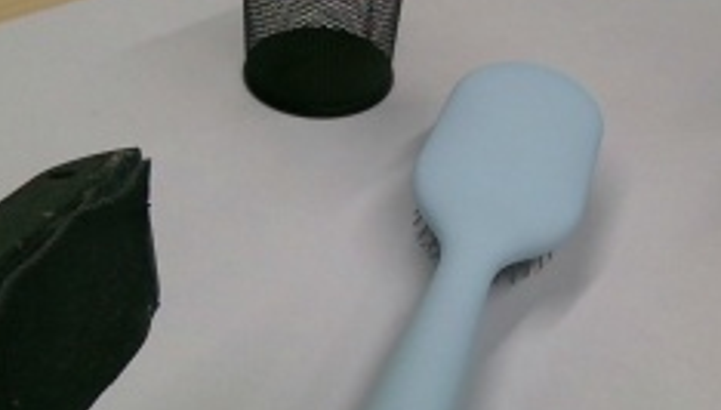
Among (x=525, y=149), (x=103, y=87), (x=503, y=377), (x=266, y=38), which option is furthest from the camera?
(x=103, y=87)

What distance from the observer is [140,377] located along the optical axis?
23.8 centimetres

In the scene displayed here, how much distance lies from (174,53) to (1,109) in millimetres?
92

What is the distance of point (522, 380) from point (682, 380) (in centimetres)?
6.3

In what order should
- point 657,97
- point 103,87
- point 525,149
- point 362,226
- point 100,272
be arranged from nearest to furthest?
point 100,272 → point 525,149 → point 362,226 → point 103,87 → point 657,97

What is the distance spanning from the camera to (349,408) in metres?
0.232

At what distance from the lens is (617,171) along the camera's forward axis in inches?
13.14

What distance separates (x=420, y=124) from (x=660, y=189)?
0.418 feet

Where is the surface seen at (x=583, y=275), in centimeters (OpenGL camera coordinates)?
(9.6, -3.0, -28.1)

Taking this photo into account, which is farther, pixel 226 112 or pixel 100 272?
pixel 226 112

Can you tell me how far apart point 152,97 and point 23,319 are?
0.997ft

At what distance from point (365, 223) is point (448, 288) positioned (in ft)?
0.238

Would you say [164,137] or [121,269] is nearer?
[121,269]

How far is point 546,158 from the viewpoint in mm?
273

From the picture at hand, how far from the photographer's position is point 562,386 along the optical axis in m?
0.242

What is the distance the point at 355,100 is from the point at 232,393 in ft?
0.558

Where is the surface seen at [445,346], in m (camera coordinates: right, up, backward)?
(0.028, -0.046, -0.216)

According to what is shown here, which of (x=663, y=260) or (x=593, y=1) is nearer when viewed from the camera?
(x=663, y=260)

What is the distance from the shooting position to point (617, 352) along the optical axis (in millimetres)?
253

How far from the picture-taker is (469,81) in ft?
1.018

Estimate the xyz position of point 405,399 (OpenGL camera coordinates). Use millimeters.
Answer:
(14, -58, -201)

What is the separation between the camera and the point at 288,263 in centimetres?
27.8

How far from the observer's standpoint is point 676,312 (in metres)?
0.268
